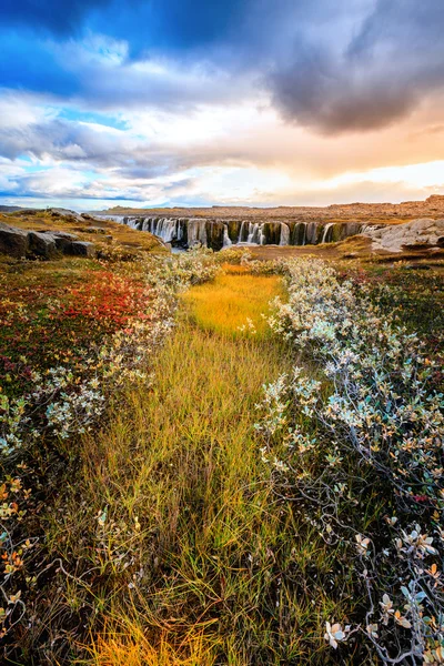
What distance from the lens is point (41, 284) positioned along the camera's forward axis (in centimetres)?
815

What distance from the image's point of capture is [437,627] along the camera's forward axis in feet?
5.32

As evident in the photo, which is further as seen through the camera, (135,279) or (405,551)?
(135,279)

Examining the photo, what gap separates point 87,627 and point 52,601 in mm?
296

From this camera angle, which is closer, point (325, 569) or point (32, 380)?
point (325, 569)

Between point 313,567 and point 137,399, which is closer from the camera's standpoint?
point 313,567

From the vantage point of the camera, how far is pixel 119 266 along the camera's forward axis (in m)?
13.4

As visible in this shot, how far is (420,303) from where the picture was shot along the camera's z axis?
739 centimetres

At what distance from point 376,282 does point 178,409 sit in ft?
28.5

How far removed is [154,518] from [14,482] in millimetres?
1111

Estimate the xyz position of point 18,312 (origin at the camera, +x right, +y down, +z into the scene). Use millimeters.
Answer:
(-3747, -378, 5703)

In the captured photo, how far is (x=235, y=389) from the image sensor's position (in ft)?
14.0

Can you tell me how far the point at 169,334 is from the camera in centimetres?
629

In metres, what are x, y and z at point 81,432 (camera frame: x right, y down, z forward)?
(-1.43, 1.01, 3.16)

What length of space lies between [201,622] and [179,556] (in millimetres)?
388

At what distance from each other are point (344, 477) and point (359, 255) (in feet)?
61.7

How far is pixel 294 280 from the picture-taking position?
10.8m

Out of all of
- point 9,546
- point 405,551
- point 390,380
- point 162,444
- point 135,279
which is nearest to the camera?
point 405,551

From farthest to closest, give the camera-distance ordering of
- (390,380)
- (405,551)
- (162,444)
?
(390,380), (162,444), (405,551)

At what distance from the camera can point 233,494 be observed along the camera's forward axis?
2.69 metres

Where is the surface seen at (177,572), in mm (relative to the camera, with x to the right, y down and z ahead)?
(-311, 1656, 2146)

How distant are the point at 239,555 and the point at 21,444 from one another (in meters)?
2.27

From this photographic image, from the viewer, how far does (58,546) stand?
2295 millimetres
